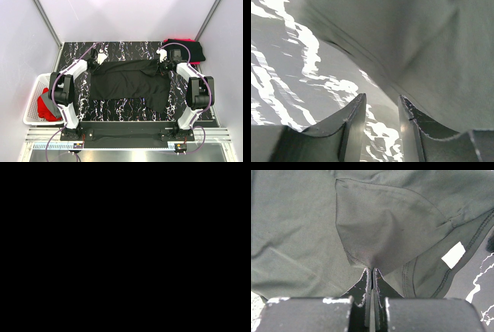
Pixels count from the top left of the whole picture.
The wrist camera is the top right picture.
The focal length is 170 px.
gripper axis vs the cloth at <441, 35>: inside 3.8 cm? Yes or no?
No

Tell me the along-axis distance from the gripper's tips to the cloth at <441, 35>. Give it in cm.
5

